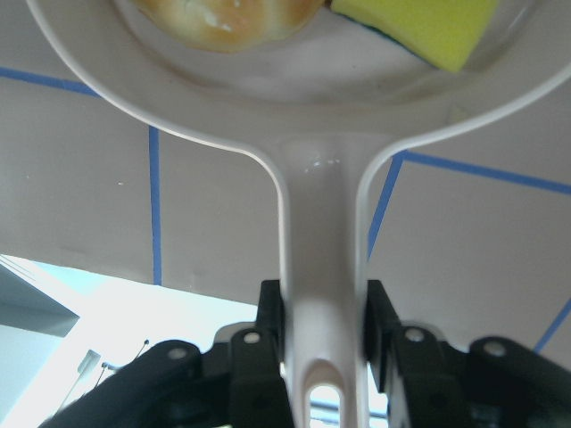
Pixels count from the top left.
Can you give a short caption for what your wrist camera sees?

A black gripper holds the handle of a white pan-like dish containing a golden-brown item and a yellow one.

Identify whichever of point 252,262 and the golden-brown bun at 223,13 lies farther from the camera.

point 252,262

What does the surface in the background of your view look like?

It is a grey surface divided into sections by blue lines, with a bright white area beyond it.

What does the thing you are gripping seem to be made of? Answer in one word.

Plastic

